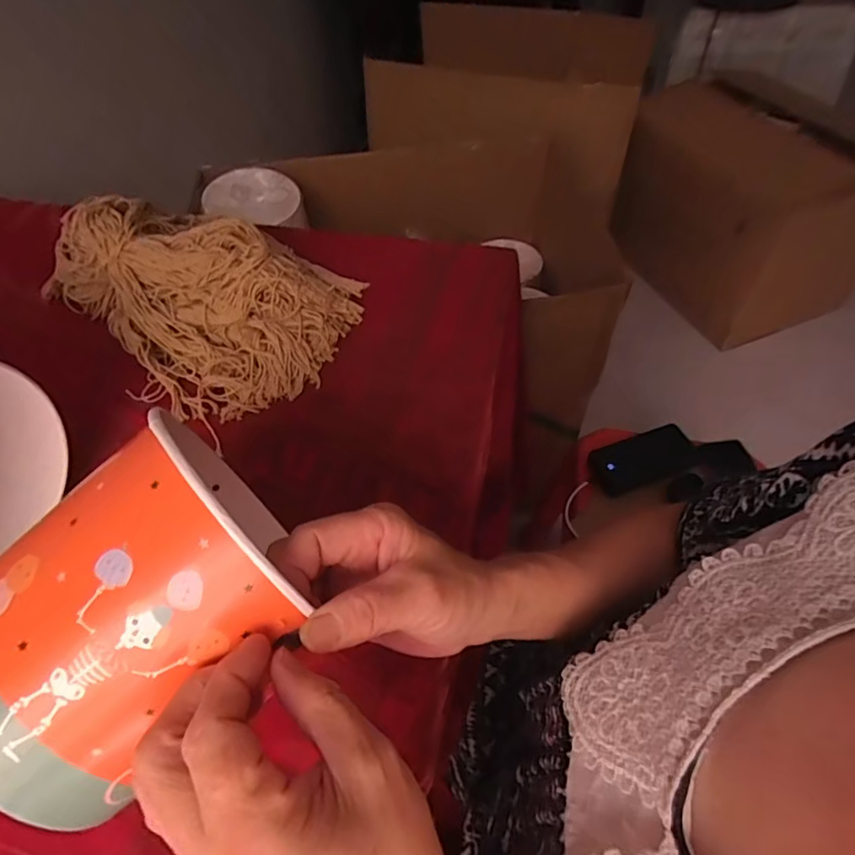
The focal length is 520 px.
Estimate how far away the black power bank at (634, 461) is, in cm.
76.5
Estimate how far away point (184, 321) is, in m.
0.46
